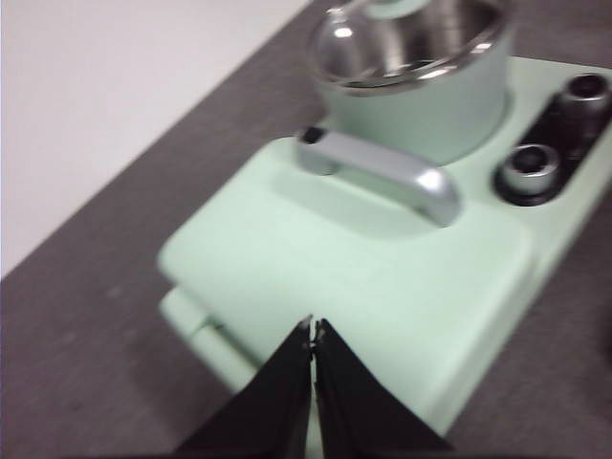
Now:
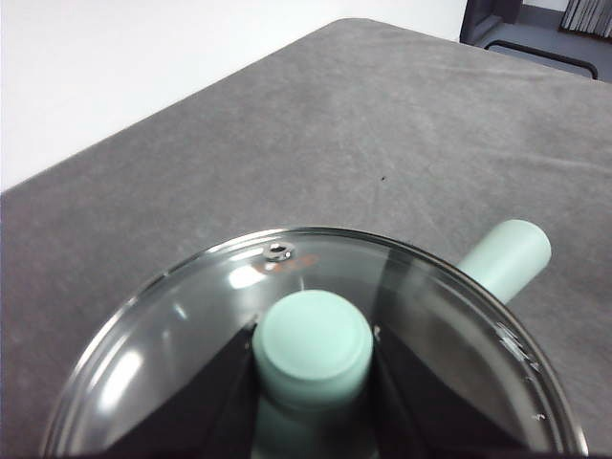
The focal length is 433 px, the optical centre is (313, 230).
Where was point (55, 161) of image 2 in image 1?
[246, 53]
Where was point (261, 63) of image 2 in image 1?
out of view
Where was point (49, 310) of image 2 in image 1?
[270, 115]
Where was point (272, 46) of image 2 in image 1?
out of view
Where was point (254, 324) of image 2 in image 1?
moved
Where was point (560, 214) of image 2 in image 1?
out of view
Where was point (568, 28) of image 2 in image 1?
out of view
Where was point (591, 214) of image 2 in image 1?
out of view
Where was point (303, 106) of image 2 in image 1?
out of view
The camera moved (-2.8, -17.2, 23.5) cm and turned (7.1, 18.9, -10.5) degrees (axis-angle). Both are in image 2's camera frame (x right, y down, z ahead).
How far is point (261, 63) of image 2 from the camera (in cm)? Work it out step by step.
Match in image 1: out of view, so can't triangulate
Estimated depth: about 63.7 cm
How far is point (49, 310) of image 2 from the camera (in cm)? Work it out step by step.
Match in image 1: (270, 115)
Lens distortion: small
With the camera's turn undone = (270, 115) rotated by (-7.1, -18.9, 10.5) degrees = (138, 144)
Parallax in y = 144 - 310 = -166 px
Pixels from centre = 144 - 230 = -86 px
Depth = (focal length * move down - pixels from centre * move ahead) / parallax = (433 * (-17.2) - (-86) * 23.5) / (-166) = (-7447.6 - (-2021)) / (-166) = -5426.6 / (-166) = 32.7 cm
